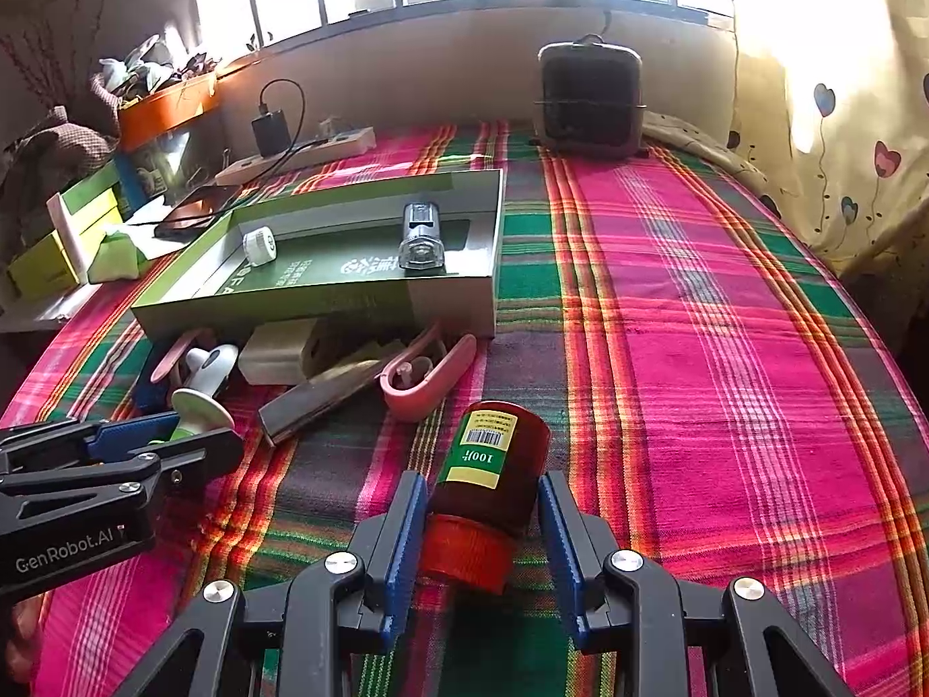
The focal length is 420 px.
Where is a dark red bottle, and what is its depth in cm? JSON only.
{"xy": [482, 500], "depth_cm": 10.7}
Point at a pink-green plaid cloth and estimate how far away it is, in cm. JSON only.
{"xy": [721, 403], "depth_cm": 15.7}
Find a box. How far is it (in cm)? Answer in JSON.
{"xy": [336, 238], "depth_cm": 28.9}
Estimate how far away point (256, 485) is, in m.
0.148
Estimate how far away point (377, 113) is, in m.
0.561
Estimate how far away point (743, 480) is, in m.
0.131
